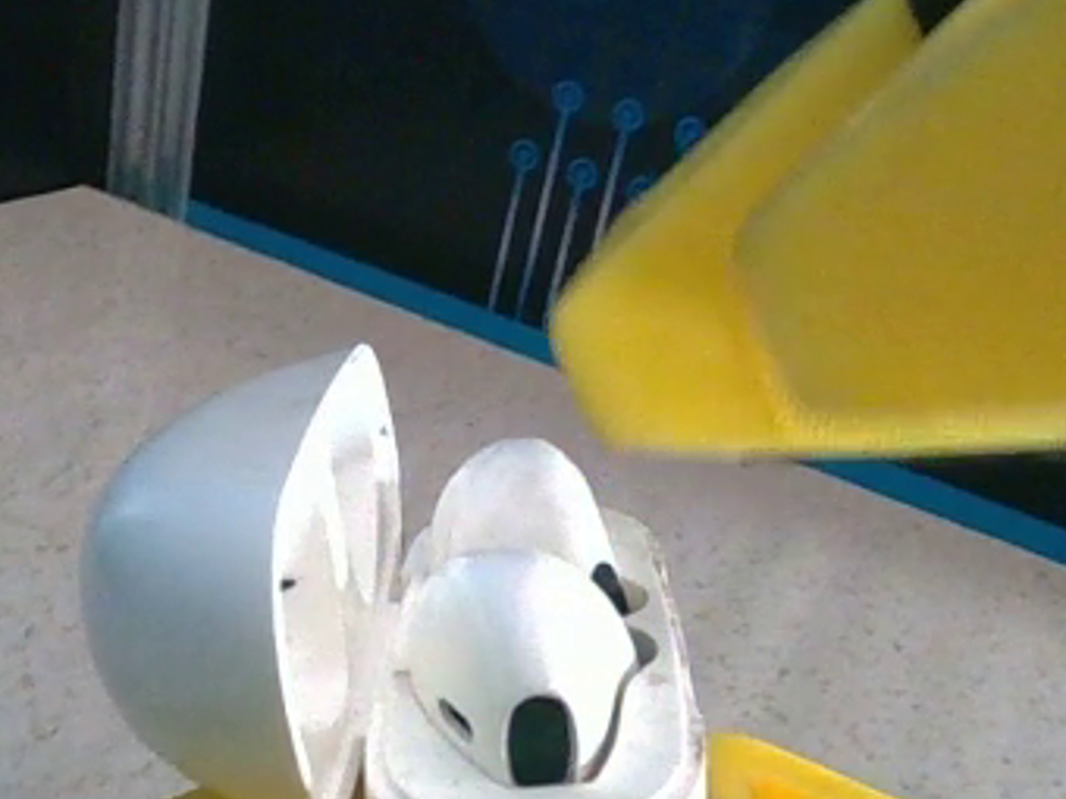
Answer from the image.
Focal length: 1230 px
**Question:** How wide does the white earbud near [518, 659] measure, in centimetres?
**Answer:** 1.3 centimeters

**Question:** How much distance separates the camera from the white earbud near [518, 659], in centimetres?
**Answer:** 6.8 centimeters

